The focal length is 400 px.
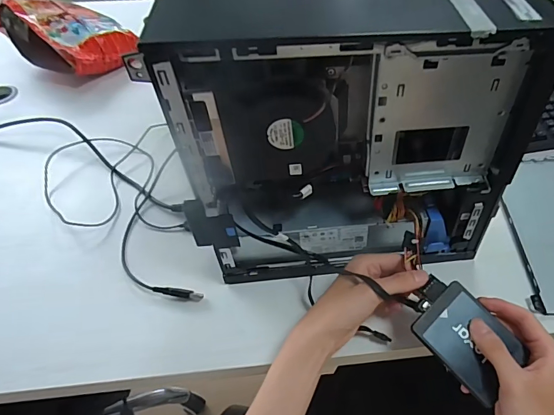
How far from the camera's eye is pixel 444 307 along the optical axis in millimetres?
371

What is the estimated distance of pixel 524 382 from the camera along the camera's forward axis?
30.9 cm

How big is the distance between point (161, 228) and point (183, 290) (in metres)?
0.122

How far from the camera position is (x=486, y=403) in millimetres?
336

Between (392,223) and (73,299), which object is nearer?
(392,223)

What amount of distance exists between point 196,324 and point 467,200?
1.072 ft

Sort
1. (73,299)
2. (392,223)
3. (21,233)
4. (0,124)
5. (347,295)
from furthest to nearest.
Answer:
(0,124), (21,233), (73,299), (392,223), (347,295)

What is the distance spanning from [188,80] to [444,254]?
1.129 ft

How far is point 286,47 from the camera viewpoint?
0.964 ft

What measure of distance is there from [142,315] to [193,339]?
0.229 feet

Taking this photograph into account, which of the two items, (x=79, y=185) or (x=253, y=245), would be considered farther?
(x=79, y=185)

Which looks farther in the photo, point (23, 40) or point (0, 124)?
point (23, 40)

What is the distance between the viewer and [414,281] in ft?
1.250

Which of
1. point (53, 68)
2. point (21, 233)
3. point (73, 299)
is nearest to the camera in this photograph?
point (73, 299)

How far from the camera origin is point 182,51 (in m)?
0.301

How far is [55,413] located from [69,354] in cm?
20.6

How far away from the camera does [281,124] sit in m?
0.355

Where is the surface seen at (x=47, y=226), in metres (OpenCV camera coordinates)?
(-0.300, 0.027, 0.597)

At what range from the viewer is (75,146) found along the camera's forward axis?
70.3 centimetres

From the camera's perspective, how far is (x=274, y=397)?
0.365 metres

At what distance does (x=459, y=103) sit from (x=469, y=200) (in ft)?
0.377

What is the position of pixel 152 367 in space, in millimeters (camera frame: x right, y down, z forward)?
(-126, 168, 444)

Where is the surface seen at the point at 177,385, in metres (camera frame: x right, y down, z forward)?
(-0.254, 0.475, 1.115)
